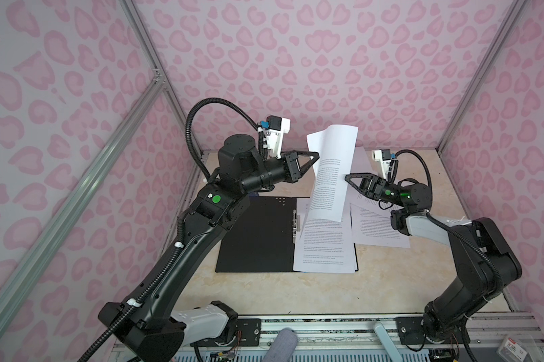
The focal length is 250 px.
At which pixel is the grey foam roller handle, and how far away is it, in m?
(284, 346), 0.698 m
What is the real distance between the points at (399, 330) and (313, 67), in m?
0.921
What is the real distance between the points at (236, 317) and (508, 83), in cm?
112.9
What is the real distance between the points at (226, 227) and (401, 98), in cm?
90.2
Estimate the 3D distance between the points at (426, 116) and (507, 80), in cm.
30.9
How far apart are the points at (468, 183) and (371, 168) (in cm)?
40.6
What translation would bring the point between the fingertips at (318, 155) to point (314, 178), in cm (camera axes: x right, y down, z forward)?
-1.0, 5.4, 0.4
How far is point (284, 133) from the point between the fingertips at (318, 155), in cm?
10.5
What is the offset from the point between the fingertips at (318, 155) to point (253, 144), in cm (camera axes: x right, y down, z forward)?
-12.4, -1.1, -14.1
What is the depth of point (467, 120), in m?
1.072
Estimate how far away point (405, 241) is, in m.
0.928
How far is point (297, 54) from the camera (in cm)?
92.2
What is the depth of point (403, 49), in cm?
90.8
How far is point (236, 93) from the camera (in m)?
1.033
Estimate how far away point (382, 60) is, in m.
0.938
